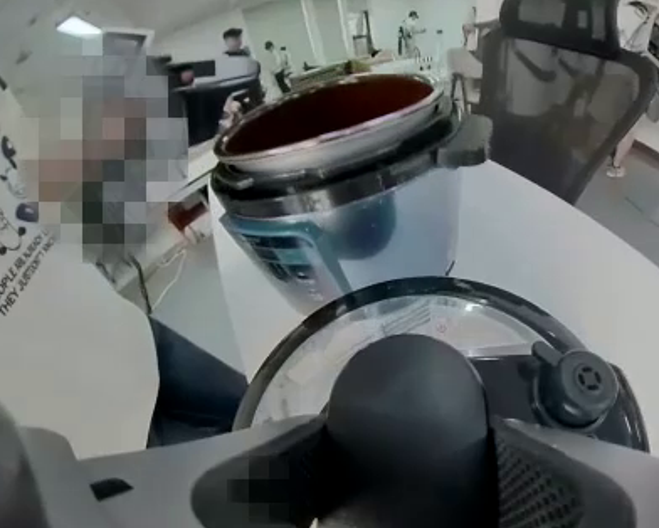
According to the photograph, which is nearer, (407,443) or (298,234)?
(407,443)

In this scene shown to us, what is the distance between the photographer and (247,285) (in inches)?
15.66

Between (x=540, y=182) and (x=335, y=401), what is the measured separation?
75.8cm

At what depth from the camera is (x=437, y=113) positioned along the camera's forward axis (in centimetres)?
15.9

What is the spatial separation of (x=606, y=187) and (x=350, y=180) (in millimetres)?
2569

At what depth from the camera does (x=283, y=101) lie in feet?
0.908

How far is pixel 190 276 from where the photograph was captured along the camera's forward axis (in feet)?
6.380

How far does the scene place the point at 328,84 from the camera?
0.921ft

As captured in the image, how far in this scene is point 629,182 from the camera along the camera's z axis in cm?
122.2

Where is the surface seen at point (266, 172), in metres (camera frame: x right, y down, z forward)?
(-0.041, -0.057, 0.163)

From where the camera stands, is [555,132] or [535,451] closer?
[535,451]

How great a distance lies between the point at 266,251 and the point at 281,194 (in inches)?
1.94

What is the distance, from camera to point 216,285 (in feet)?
5.795

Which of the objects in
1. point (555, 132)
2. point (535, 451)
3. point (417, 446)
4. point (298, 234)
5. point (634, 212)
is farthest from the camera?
point (634, 212)

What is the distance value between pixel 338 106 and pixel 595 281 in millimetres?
390

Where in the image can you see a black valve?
(579, 384)

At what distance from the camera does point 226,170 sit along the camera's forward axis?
0.196 meters

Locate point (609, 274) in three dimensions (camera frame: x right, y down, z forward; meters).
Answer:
(0.352, 0.004, 0.200)
